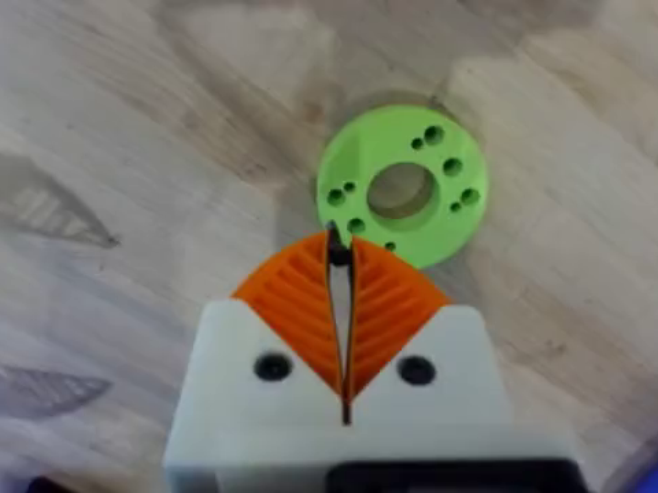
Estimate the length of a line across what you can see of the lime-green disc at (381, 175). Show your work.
Actual size ≈ 8.8 cm
Opposite edges: (323, 157), (485, 207)
Size in the image = √((485 - 323)² + (207 - 157)²) = 170 px
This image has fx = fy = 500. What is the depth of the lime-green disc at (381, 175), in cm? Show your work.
Depth = focal length · actual size / size in the image = 500 · 8.8 / 170 = 25.9 cm
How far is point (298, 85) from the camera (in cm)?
25.4
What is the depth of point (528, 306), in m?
0.311
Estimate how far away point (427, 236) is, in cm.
26.8
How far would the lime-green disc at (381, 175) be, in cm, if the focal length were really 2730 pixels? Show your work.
Depth = focal length · actual size / size in the image = 2730 · 8.8 / 170 = 141.3 cm
